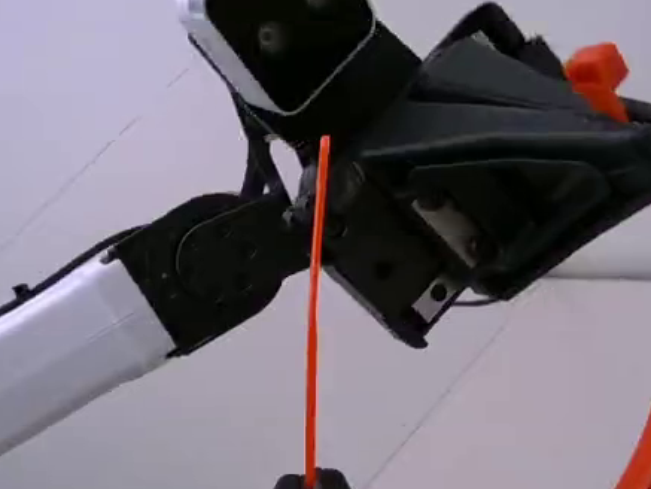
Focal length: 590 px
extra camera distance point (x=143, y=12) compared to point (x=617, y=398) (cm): 20
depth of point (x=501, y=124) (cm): 14
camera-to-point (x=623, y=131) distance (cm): 11
